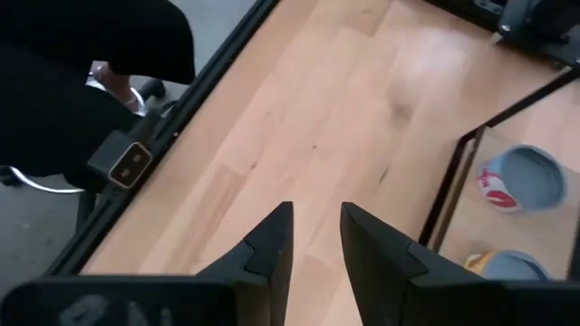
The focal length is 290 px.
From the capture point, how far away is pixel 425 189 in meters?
0.342

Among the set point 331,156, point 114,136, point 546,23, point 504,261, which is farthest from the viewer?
point 546,23

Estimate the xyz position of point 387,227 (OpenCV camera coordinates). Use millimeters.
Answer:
(26, 17, 77)

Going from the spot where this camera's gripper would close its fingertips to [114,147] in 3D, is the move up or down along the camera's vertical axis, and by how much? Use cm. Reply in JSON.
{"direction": "up", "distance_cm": 3.4}

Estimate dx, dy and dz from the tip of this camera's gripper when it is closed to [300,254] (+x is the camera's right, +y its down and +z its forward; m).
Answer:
(0.001, 0.079, 0.199)

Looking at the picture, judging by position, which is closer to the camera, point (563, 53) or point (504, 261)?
point (504, 261)

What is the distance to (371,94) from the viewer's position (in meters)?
0.375

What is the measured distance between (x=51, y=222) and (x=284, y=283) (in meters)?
1.206

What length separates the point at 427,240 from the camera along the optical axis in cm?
31.0

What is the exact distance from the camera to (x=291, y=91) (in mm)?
367

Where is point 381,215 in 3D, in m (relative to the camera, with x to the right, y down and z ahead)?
(0.105, 0.059, 0.329)

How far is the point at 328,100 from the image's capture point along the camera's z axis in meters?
0.368

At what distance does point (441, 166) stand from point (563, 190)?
0.111 meters

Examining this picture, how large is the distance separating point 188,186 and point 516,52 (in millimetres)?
484

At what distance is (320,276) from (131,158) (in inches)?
8.86

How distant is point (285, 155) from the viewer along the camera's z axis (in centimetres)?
34.1

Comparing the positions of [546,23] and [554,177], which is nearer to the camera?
[554,177]

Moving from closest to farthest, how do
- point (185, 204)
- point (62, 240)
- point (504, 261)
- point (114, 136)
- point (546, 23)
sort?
point (504, 261)
point (114, 136)
point (185, 204)
point (546, 23)
point (62, 240)

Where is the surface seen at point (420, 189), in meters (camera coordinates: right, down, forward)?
(0.154, 0.031, 0.341)

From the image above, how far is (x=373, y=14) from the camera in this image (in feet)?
1.361

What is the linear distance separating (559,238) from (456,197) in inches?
4.37

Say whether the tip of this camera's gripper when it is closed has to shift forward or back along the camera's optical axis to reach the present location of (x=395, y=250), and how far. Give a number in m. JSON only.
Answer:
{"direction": "back", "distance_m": 0.044}

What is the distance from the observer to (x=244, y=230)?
12.28 inches

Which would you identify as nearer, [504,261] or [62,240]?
[504,261]

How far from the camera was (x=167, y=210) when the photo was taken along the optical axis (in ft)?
1.026

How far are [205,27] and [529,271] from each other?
1297mm

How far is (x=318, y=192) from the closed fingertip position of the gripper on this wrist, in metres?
0.223
